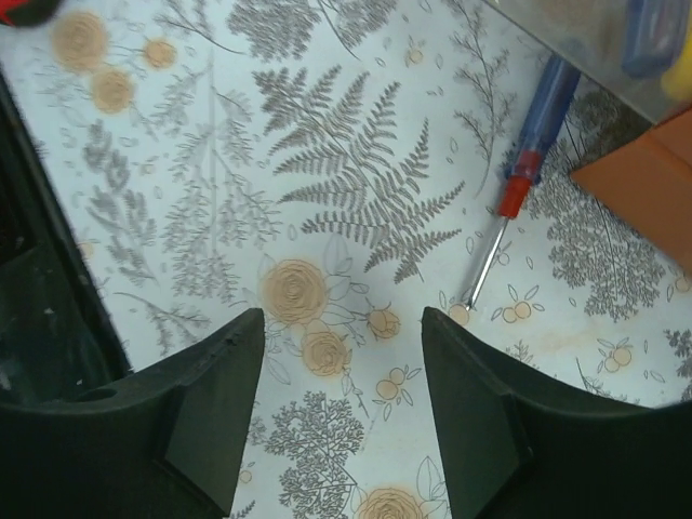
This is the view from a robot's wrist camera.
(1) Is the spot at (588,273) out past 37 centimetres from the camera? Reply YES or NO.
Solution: NO
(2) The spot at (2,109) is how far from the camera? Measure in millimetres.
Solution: 275 millimetres
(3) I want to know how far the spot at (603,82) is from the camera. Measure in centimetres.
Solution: 16.5 centimetres
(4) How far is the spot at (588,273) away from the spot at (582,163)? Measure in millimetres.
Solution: 63 millimetres
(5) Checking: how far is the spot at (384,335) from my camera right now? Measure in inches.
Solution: 9.9 inches
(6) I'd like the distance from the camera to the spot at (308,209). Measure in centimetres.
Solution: 25.6 centimetres
